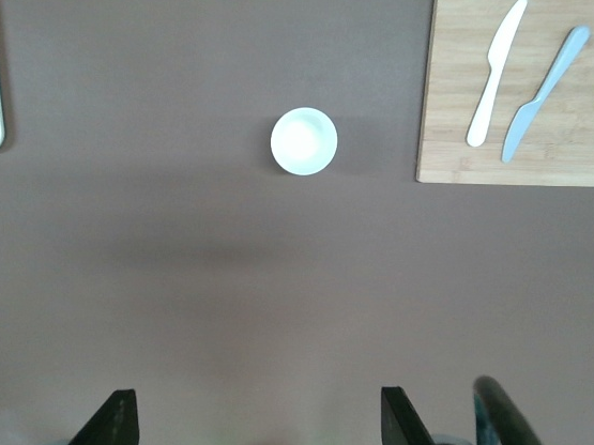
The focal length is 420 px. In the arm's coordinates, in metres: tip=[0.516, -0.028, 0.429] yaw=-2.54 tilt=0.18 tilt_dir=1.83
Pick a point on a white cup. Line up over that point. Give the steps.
White cup: at (303, 135)
Where the gripper would land: (293, 199)
Error right in the image ≈ 0.015 m
Error up in the image ≈ 0.088 m
Image right, in the arm's axes = (cos(yaw), sin(yaw)) = (cos(-2.54), sin(-2.54)) = (-0.824, -0.566)
Image up, in the arm's axes = (-sin(yaw), cos(yaw)) = (0.566, -0.824)
Move = error right · image right + error up · image up = 0.015 · (-0.824, -0.566) + 0.088 · (0.566, -0.824) = (0.037, -0.081) m
Target = tip + move = (0.516, -0.028) + (0.037, -0.081) = (0.553, -0.109) m
Distance to move = √(0.037² + (-0.081)²) = 0.089 m
Lined up already (within 0.02 m)? 0.089 ≥ 0.02, so no
